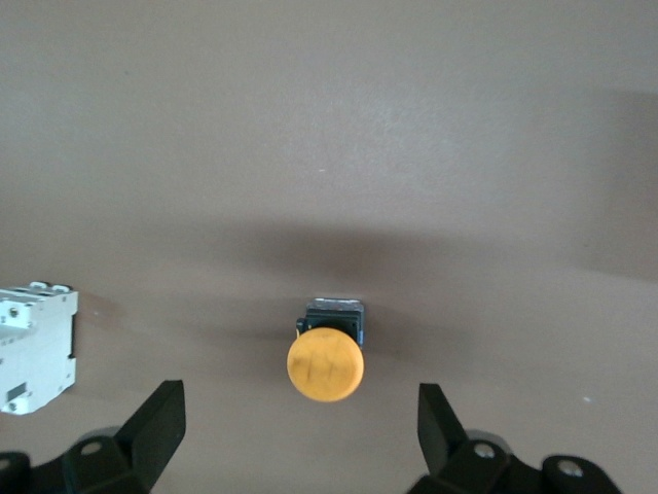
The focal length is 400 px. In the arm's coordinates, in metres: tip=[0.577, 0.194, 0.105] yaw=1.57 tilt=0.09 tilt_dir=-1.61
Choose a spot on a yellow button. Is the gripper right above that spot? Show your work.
Yellow button: at (325, 364)
Where the gripper would land: (315, 360)
Offset right in the picture ≈ 0.005 m
Offset up in the picture ≈ -0.002 m
Picture right, in the arm's axes = (cos(yaw), sin(yaw)) = (cos(1.57), sin(1.57)) = (0.001, 1.000)
Picture up, in the arm's axes = (-sin(yaw), cos(yaw)) = (-1.000, 0.001)
Move = offset right · picture right + offset up · picture up = 0.005 · (0.001, 1.000) + (-0.002) · (-1.000, 0.001) = (0.002, 0.005) m
Target = tip + move = (0.577, 0.194) + (0.002, 0.005) = (0.579, 0.199) m
Distance to move = √(0.002² + 0.005²) = 0.005 m
Lined up (within 0.02 m)? 0.005 < 0.02, so yes
